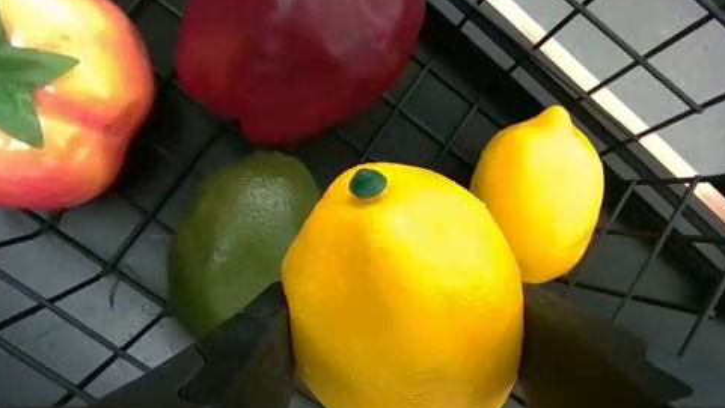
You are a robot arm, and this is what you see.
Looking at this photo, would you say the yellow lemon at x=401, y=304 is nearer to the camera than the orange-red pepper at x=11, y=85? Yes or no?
Yes.

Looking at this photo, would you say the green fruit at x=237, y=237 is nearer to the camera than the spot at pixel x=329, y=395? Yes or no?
No.

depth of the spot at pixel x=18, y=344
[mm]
The depth is 195 mm.

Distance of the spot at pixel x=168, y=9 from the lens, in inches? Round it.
Roughly 9 in from the viewpoint.

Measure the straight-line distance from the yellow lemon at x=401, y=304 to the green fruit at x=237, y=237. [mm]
My estimate is 98 mm.

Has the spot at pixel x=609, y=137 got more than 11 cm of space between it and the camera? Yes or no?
Yes.

